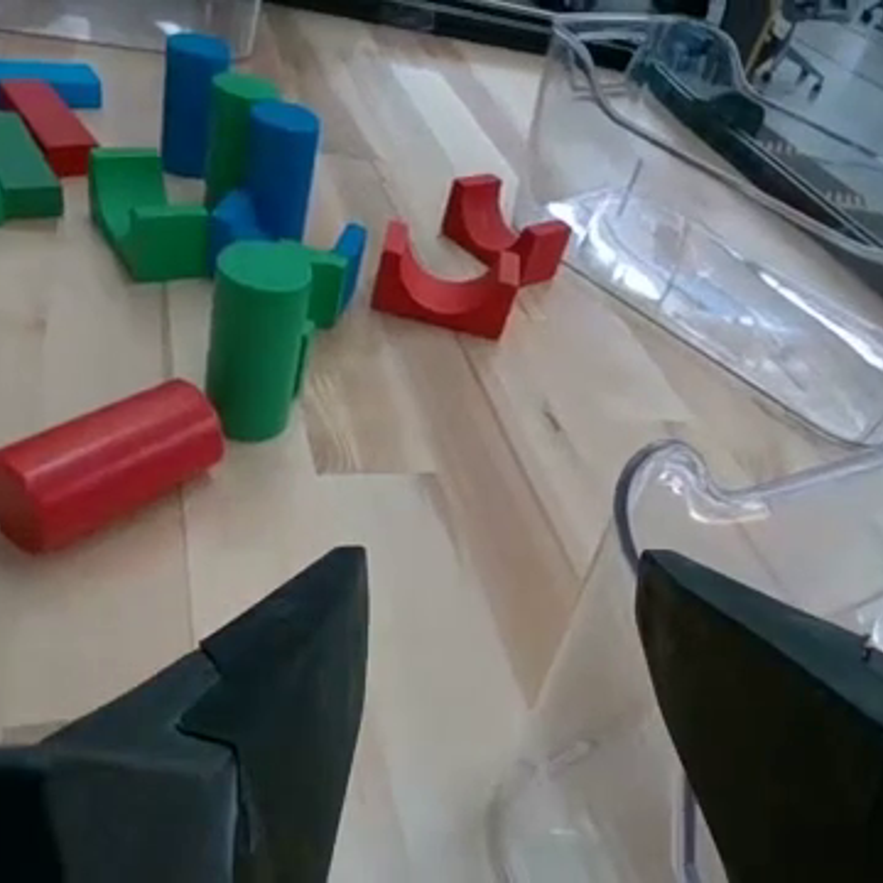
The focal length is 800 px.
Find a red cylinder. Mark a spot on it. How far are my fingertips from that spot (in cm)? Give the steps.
Where the fingertips would meet: pixel (529, 580), depth ≈ 10.9 cm
Red cylinder: pixel (106, 462), depth ≈ 21.9 cm
Ahead = object depth - fingertip depth = 21.9 - 10.9 = 11.0 cm
Right of the fingertips ≈ -10.6 cm
Down from the fingertips ≈ -1.4 cm
Total distance = sqrt(ahead^2 + right^2 + down^2) = sqrt(11.0^2 + (-10.6)^2 + (-1.4)^2) = 15.3 cm
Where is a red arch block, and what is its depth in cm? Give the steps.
Position in the image: (467, 305)
Edge pixels: (378, 262), (513, 299)
Size in pixels = sqrt((513 - 378)^2 + (299 - 262)^2) = 140 px
Real size ≈ 6.1 cm
Depth = focal length * real size / size in pixels = 800 * 6.1 / 140 = 34.9 cm
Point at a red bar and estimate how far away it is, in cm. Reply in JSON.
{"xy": [25, 96], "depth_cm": 38.5}
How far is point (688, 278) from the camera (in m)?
0.466
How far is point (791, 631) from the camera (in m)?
0.077
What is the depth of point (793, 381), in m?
0.407
